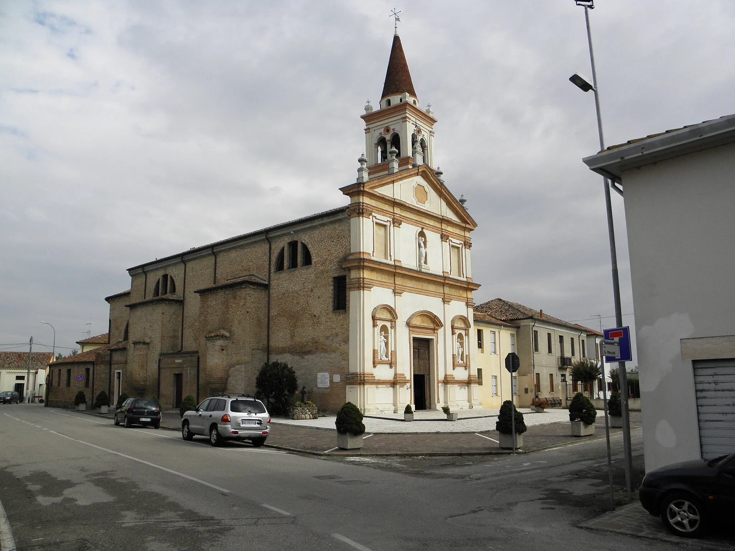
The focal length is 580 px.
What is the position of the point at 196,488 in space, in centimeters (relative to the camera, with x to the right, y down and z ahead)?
(-302, 376, 1016)

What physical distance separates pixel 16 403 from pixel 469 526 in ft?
236

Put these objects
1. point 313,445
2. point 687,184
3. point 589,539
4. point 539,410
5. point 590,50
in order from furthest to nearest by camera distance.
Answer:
point 539,410 → point 313,445 → point 590,50 → point 687,184 → point 589,539

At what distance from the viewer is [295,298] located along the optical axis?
32781 millimetres

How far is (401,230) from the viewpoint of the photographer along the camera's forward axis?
1298 inches

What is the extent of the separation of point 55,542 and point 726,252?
10.4 meters

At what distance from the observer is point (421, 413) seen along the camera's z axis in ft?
98.9

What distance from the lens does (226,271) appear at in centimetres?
3812

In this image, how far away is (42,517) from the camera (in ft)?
26.8

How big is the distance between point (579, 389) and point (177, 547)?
4815 centimetres

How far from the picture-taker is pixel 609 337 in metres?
10.4

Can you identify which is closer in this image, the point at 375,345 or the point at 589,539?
the point at 589,539

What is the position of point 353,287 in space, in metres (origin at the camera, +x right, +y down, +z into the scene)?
(-0.73, 0.60, 29.73)

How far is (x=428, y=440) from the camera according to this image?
1959 cm

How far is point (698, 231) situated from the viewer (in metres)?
9.50

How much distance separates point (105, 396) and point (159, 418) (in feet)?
55.3

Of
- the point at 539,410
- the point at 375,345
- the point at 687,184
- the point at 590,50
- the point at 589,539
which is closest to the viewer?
the point at 589,539

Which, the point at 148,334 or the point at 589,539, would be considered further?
the point at 148,334

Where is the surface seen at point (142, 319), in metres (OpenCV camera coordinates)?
(-16.13, 3.13, 41.28)

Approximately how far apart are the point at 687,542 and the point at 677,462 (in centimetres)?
181

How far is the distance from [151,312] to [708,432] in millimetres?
37647

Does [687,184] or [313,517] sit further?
[687,184]

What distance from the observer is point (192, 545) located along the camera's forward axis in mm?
6645
